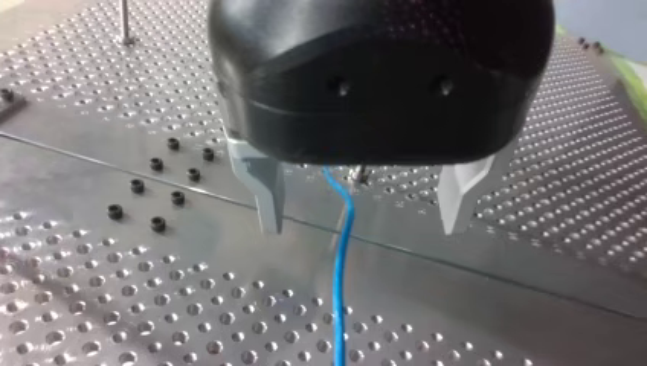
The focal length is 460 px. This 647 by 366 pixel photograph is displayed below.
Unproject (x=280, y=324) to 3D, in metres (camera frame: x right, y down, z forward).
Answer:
(-0.029, 0.079, 0.282)

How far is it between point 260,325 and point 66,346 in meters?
0.103

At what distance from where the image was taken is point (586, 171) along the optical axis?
0.514 meters

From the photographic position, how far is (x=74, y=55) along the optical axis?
465 mm

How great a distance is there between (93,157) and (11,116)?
0.083 m

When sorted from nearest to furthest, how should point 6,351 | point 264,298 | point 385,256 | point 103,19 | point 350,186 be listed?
1. point 6,351
2. point 264,298
3. point 385,256
4. point 350,186
5. point 103,19

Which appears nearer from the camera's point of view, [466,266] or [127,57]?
[466,266]

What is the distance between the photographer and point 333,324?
29.0cm

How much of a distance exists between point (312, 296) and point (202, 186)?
12.7cm

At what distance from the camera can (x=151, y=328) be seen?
0.864ft

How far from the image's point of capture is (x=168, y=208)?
33.6 centimetres

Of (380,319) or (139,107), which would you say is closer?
(380,319)

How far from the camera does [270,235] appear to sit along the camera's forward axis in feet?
1.104

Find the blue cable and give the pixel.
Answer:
[341,264]

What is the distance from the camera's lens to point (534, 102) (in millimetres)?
628

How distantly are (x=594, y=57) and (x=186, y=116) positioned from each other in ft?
2.531

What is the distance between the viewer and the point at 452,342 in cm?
30.0

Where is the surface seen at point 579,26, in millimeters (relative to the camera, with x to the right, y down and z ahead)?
(539, -357, 998)
